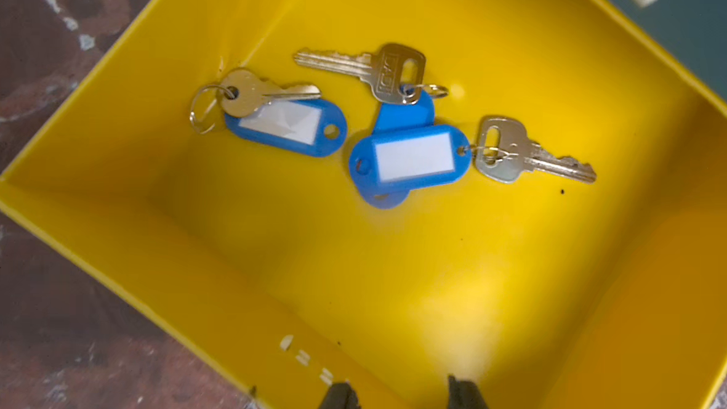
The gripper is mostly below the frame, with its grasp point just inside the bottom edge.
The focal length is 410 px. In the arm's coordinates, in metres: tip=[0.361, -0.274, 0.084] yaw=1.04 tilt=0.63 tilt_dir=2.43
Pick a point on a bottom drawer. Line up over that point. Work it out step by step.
Bottom drawer: at (453, 281)
Going straight down, the gripper lands at: (380, 333)
Offset right in the image ≈ 0.030 m
Offset up in the image ≈ 0.019 m
Image right, in the arm's axes = (cos(yaw), sin(yaw)) = (cos(1.04), sin(1.04)) = (0.506, 0.862)
Image up, in the arm's axes = (-sin(yaw), cos(yaw)) = (-0.862, 0.506)
Move = offset right × image right + offset up × image up = 0.030 × (0.506, 0.862) + 0.019 × (-0.862, 0.506) = (-0.001, 0.035) m
Goal = tip + move = (0.361, -0.274) + (-0.001, 0.035) = (0.360, -0.239) m
Length of the move = √((-0.001)² + 0.035²) = 0.035 m
Lined up before moving (within 0.02 m)? 0.035 ≥ 0.02, so no
